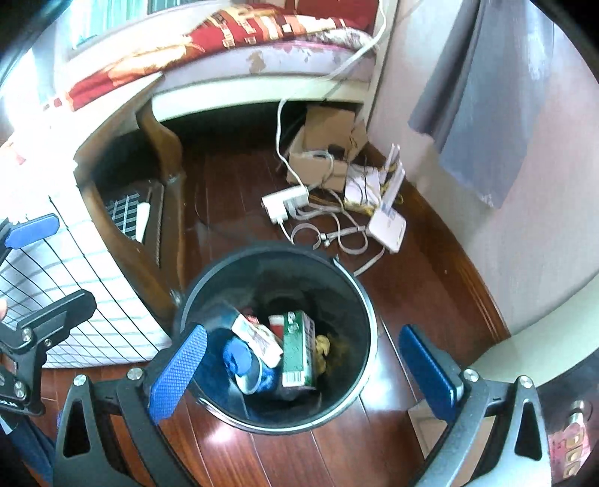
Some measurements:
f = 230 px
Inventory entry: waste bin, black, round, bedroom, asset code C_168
What's the distance from my viewpoint to the cardboard box located at [322, 150] (mm)?
Its depth is about 855 mm.
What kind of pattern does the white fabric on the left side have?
It has a grid of thin dark lines on a white background.
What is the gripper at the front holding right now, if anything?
Nothing, it's open
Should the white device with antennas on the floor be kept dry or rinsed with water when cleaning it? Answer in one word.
Dry
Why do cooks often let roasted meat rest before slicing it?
Resting lets the juices settle back through the meat so that less runs out when it is cut.
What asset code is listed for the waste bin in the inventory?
The asset code listed for the waste bin is C_168.
